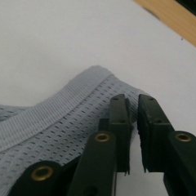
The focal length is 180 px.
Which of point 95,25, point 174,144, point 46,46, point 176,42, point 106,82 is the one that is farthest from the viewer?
point 176,42

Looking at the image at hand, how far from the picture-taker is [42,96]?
12.2cm

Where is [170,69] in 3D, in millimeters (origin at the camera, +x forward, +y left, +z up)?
(170, -73, 29)

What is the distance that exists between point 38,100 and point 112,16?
0.115 m

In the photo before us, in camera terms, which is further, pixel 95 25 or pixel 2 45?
pixel 95 25

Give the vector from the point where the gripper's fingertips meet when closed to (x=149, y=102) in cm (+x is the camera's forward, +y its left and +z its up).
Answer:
(-2.0, -0.7, 0.4)

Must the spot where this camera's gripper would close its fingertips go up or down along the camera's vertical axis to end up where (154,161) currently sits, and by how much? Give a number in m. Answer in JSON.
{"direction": "down", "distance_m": 0.021}

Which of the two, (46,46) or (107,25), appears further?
(107,25)

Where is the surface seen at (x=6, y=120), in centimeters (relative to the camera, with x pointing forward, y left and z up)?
(9.1, 4.4, -1.1)

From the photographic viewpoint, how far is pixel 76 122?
0.097 metres

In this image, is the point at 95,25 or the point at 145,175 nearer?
the point at 145,175

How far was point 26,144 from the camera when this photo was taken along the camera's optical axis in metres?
0.088

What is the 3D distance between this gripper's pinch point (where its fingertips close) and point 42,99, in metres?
0.056

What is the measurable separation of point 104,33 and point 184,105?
0.327 feet

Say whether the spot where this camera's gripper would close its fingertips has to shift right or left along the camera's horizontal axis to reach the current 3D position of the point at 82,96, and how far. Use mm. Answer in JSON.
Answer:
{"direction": "left", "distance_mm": 29}

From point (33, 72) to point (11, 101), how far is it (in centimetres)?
2.6

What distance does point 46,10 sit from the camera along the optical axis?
15.7 centimetres

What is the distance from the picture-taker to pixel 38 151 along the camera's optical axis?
89 millimetres

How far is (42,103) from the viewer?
0.324 feet

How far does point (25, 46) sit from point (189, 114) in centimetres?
14.6

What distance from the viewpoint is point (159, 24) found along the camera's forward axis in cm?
19.5

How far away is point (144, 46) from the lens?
0.172 m

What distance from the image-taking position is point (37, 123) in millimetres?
93

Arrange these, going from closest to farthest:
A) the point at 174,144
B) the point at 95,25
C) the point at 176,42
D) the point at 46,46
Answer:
1. the point at 174,144
2. the point at 46,46
3. the point at 95,25
4. the point at 176,42

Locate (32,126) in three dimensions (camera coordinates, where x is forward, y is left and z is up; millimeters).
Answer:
(91, 32, -14)

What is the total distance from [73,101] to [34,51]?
0.060 metres
